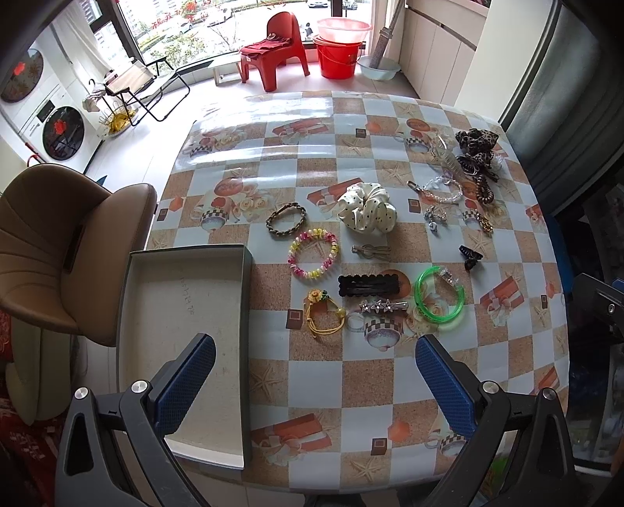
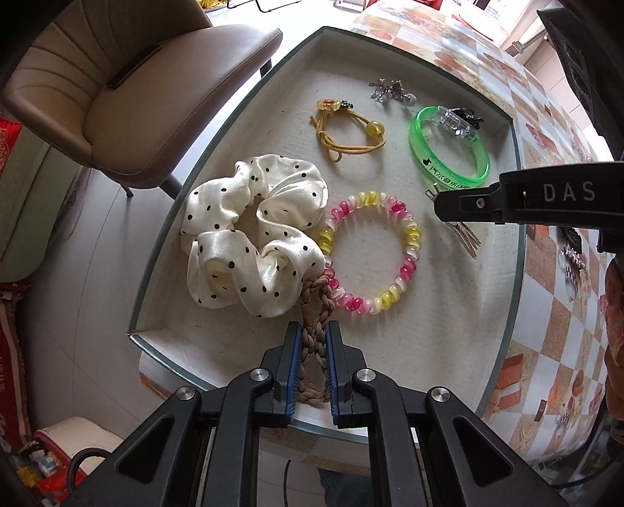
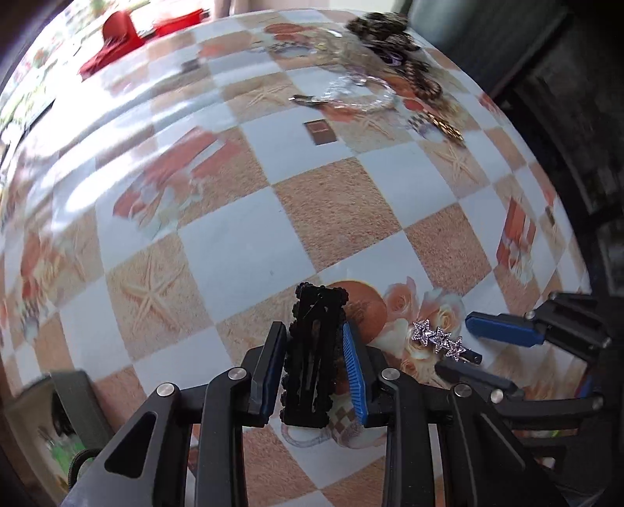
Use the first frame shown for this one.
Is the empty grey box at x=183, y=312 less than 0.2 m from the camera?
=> No.
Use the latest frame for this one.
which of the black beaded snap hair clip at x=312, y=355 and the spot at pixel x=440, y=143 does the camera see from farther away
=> spot at pixel x=440, y=143
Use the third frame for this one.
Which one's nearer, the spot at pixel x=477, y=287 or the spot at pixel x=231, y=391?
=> spot at pixel x=231, y=391
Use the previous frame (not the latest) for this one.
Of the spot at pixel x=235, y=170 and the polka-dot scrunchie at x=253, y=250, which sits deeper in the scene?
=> spot at pixel x=235, y=170
